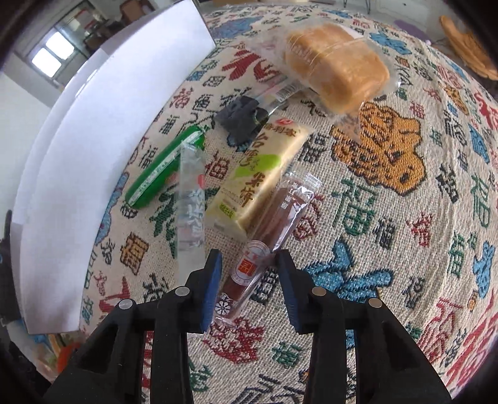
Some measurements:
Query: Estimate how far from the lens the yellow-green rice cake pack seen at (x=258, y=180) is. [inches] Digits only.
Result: 5.0
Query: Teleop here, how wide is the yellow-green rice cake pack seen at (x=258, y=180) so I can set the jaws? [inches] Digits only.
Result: 1.2
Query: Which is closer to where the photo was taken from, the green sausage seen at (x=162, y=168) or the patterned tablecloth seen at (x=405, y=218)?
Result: patterned tablecloth
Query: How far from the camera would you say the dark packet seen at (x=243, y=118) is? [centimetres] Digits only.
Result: 15.2
